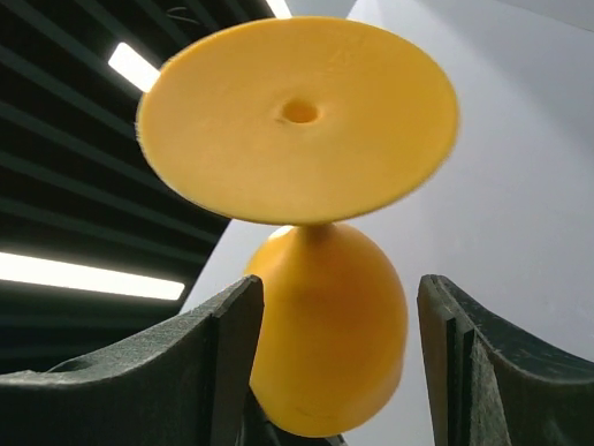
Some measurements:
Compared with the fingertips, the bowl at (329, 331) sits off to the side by 0.4 centimeters left.
